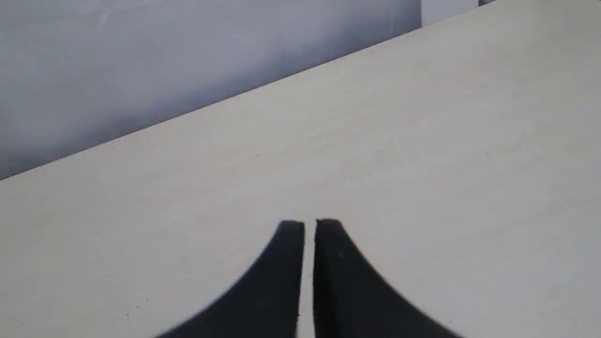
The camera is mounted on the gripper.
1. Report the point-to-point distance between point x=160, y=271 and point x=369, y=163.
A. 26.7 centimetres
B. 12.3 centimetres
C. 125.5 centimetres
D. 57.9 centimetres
A
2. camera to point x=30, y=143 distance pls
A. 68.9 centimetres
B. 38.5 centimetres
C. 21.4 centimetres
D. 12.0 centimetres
A
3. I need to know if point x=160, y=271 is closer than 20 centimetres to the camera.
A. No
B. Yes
A
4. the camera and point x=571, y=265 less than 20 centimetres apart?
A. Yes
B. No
B
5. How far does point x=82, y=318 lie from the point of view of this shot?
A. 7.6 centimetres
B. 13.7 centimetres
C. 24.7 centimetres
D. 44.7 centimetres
D
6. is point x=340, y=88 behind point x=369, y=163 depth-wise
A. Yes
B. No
A
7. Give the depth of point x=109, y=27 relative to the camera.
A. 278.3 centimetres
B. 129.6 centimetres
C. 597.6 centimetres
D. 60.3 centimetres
D
